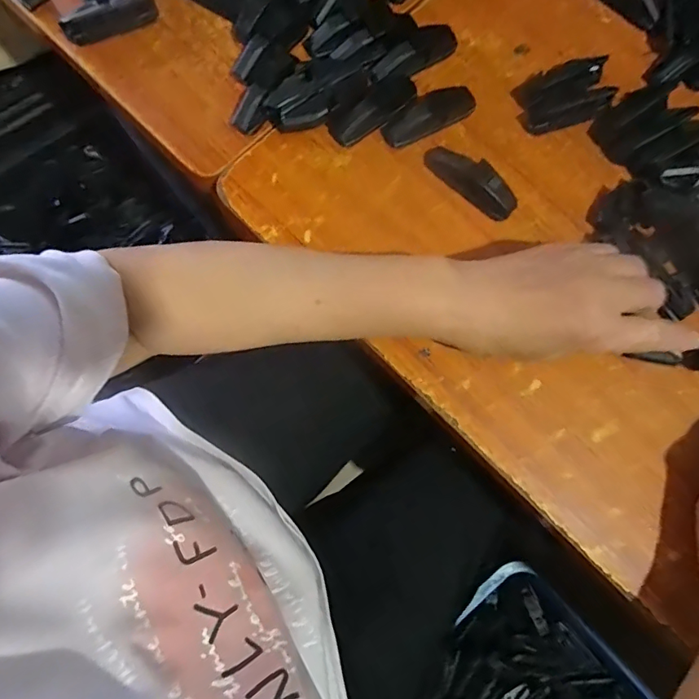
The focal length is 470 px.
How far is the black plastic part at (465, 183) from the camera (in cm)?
35.3
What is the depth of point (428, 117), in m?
0.356
